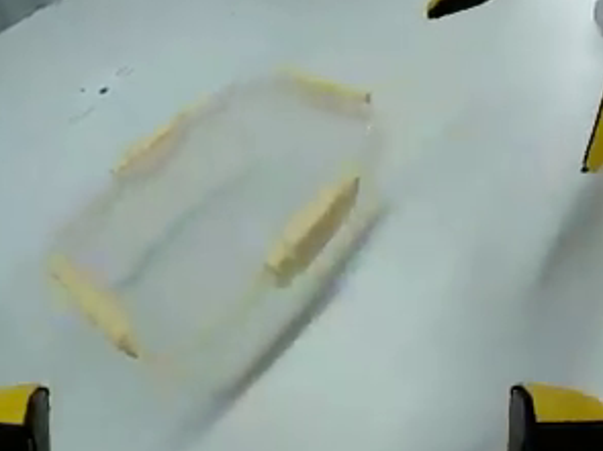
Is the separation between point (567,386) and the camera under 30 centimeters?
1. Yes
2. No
1
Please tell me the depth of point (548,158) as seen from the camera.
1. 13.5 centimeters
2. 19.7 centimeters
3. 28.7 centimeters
3
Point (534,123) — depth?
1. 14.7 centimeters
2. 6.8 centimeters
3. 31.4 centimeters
3
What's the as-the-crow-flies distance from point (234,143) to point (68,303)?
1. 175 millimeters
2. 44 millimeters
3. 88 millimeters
1
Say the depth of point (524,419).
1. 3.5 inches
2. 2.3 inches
1
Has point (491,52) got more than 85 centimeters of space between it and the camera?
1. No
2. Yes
1
